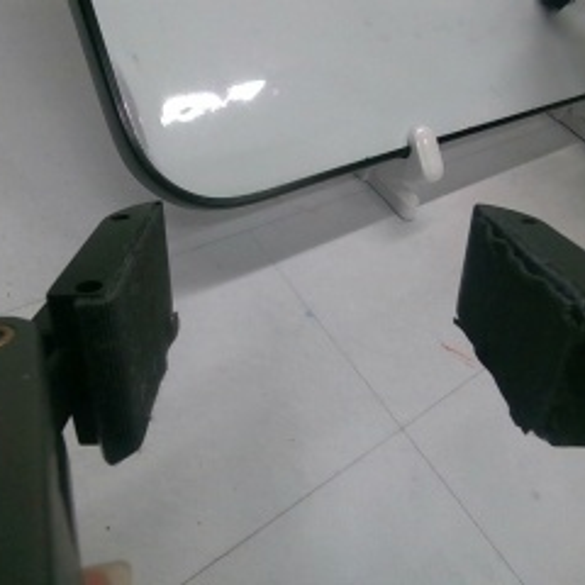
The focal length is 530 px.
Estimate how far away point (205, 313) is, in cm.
17.8
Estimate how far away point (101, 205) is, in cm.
19.4
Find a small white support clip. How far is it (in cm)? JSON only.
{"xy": [400, 176], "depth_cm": 22.2}
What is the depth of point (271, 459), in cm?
15.3
